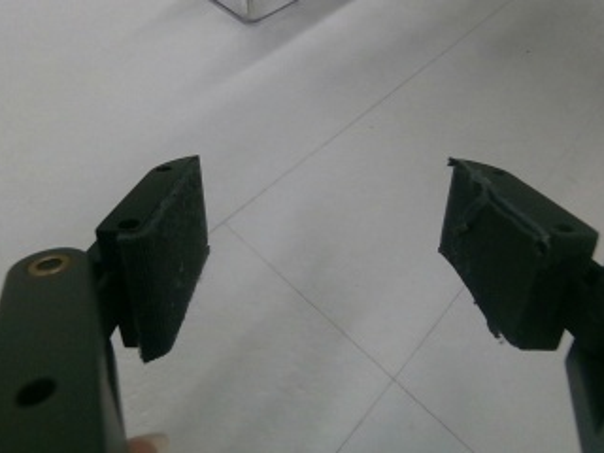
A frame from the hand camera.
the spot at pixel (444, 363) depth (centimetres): 16
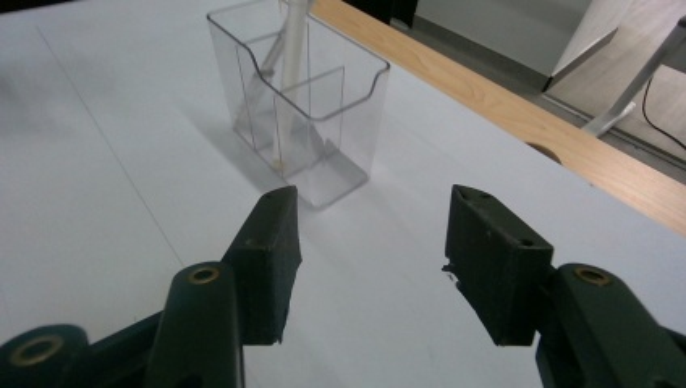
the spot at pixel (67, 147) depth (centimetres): 29
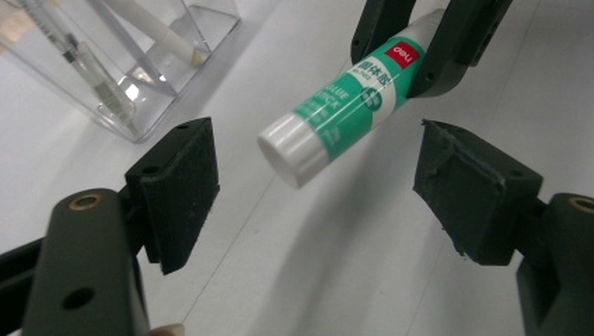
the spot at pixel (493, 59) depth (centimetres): 18
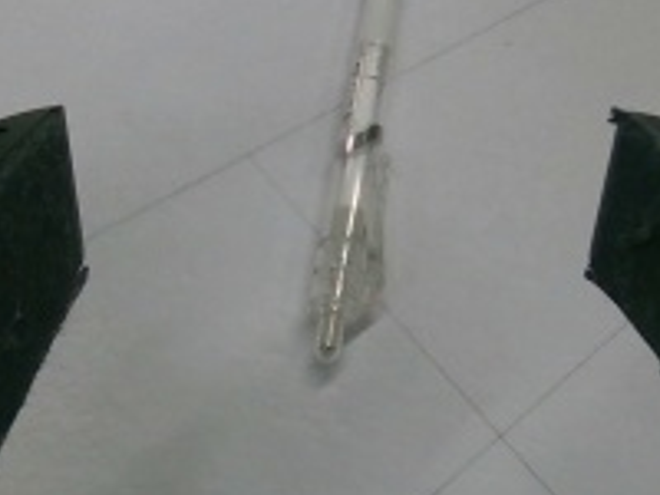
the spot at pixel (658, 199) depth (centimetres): 9
